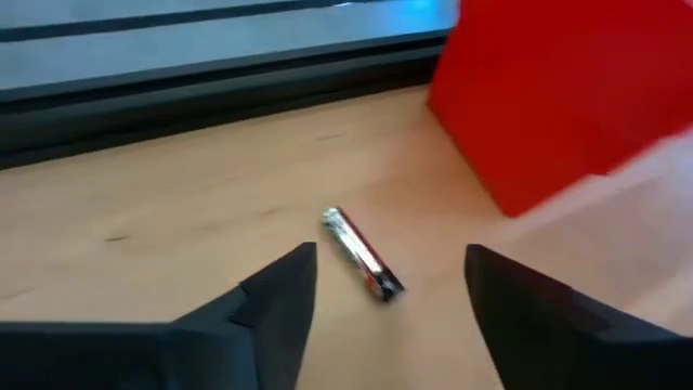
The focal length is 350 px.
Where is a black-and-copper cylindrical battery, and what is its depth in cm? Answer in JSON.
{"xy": [383, 283], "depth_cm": 13.2}
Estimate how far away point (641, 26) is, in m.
0.093
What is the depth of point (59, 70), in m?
0.145
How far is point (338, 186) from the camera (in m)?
0.156
